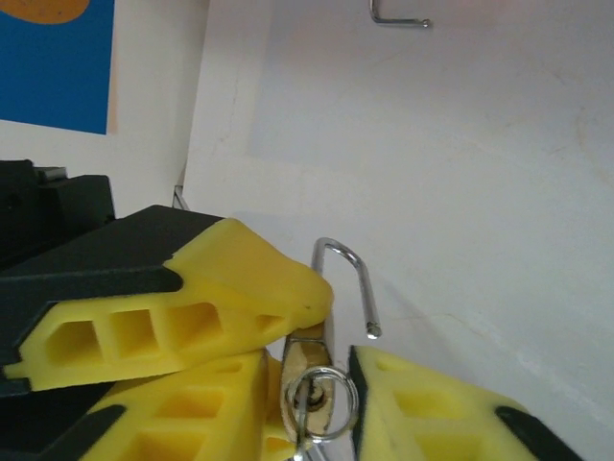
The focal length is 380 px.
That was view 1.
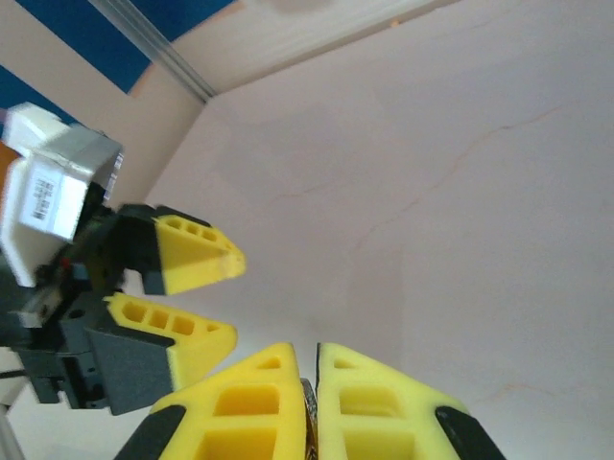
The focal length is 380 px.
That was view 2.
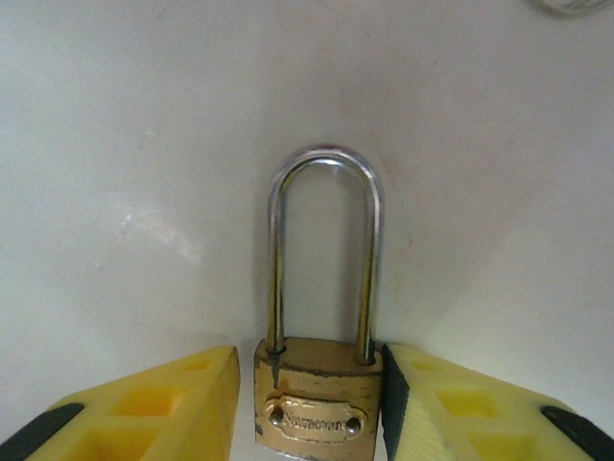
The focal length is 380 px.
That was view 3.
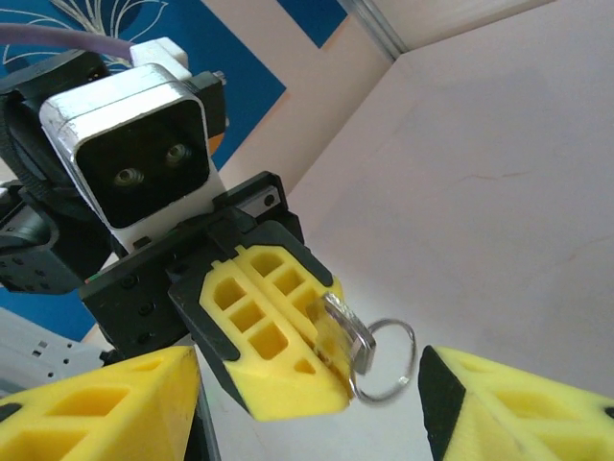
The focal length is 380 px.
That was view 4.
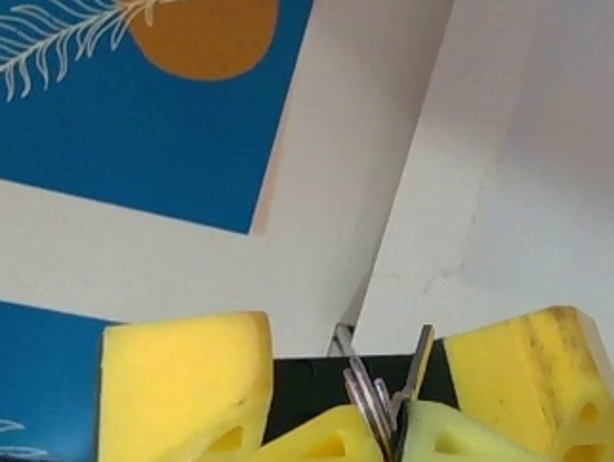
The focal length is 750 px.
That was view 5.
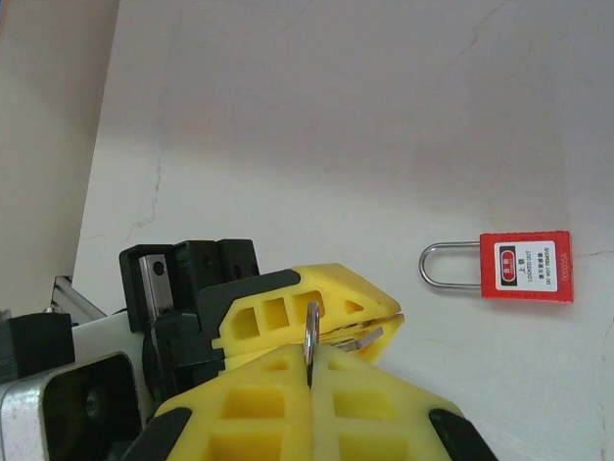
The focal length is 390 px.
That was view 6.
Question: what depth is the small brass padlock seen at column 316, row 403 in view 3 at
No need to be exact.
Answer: ~0.08 m.

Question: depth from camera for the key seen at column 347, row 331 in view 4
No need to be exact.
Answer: ~0.09 m.

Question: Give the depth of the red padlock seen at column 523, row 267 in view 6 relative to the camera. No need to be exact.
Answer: ~0.21 m.

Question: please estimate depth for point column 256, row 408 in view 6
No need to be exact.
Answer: ~0.07 m.

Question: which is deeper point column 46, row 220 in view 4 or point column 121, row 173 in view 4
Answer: Point column 46, row 220 in view 4.

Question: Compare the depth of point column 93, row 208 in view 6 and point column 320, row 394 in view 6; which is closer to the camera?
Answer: Point column 320, row 394 in view 6.

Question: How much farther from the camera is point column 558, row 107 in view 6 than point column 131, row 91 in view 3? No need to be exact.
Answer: 0.14 m.

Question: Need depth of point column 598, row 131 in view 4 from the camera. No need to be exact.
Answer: ~0.32 m.

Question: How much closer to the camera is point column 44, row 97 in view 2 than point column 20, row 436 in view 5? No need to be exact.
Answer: 0.17 m.

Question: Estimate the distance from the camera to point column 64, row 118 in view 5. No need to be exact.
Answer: ~0.75 m.

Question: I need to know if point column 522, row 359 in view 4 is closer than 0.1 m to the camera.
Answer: No.

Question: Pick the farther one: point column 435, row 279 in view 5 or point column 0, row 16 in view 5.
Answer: Point column 0, row 16 in view 5.

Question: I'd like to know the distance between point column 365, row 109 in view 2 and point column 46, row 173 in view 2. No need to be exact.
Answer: ~0.37 m.

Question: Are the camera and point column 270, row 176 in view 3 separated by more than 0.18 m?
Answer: No.

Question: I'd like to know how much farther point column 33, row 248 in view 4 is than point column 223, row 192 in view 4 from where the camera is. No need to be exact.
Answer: ~0.03 m.

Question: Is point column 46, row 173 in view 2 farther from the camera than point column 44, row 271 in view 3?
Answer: Yes.

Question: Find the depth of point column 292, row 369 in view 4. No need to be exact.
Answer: ~0.12 m.

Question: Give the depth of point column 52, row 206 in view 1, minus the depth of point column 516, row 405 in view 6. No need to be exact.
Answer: -0.12 m.

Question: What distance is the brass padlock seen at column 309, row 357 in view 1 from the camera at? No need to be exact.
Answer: ~0.08 m.

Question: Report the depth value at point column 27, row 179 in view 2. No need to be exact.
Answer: ~0.16 m.

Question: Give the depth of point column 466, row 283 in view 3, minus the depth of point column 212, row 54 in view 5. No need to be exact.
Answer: -0.67 m.

